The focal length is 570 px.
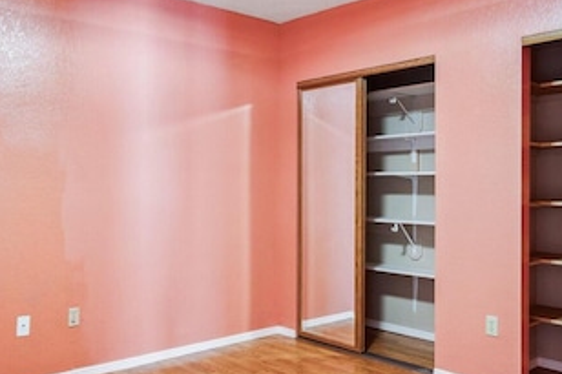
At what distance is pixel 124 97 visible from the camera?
3.91 m

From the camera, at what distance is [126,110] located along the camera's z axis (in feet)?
12.9

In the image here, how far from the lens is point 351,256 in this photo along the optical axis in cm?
468

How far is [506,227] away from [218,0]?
2.61 metres

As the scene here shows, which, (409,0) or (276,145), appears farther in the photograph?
(276,145)

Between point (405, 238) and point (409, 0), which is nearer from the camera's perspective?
point (409, 0)

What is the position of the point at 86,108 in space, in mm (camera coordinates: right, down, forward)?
(-1305, -524, 3709)

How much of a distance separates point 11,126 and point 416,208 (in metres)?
3.13

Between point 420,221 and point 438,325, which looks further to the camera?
point 420,221

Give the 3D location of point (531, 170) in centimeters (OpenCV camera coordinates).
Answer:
(160, -10, 375)

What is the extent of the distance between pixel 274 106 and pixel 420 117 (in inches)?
48.2

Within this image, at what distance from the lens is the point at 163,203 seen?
13.6 ft

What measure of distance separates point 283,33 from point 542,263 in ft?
9.09

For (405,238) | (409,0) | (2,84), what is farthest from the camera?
(405,238)

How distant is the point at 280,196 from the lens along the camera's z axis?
4.95 metres

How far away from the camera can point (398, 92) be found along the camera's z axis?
186 inches

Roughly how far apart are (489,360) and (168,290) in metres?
2.22

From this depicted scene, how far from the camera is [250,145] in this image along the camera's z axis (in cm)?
475

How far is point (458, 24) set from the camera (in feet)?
12.4

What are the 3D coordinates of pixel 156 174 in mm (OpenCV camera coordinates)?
(-923, -93, 4093)

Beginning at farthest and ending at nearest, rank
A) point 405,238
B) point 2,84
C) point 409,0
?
point 405,238
point 409,0
point 2,84

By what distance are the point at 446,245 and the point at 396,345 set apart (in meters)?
1.13

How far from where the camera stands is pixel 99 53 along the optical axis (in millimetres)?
3775
